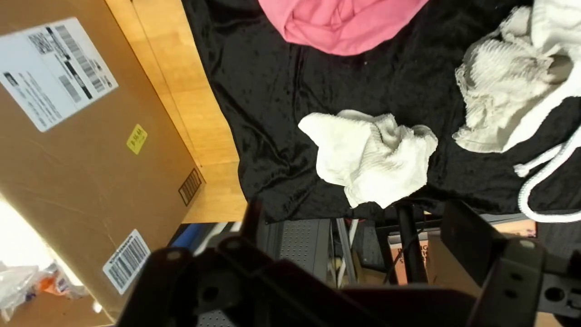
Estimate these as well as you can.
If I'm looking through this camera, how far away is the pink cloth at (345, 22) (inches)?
17.8 inches
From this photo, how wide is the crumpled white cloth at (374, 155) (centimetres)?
18.6 centimetres
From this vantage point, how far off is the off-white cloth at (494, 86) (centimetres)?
42.2 centimetres
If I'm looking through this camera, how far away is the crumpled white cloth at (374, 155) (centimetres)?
51.5 centimetres
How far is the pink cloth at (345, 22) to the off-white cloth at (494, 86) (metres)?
0.210 metres
